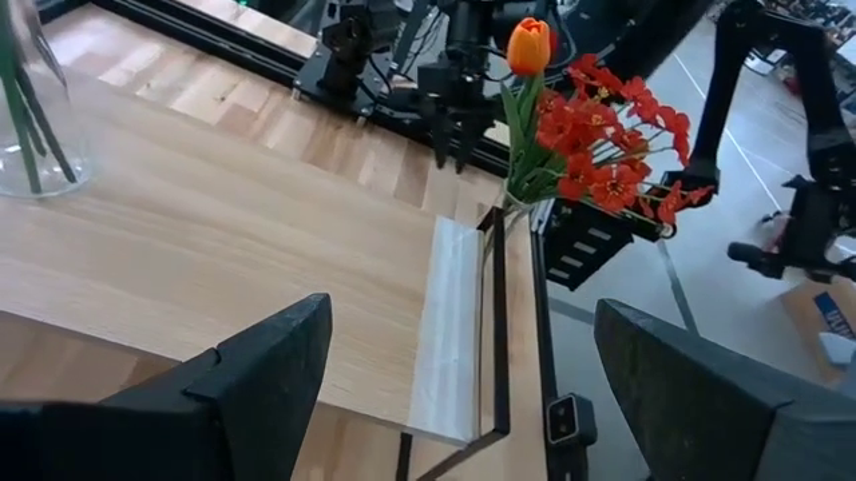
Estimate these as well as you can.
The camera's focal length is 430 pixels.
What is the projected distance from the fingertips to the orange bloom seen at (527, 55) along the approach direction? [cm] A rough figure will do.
29 cm from the fingertips.
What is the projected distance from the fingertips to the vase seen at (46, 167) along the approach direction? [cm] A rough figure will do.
16 cm from the fingertips.
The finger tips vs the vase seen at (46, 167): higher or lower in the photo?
In the photo, the finger tips appear lower than the vase seen at (46, 167).
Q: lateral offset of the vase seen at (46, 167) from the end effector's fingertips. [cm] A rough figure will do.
25 cm left, approximately.
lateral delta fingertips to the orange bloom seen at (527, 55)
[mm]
Probably 69 mm right.
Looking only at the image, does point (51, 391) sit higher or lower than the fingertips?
Point (51, 391) is lower in the image.
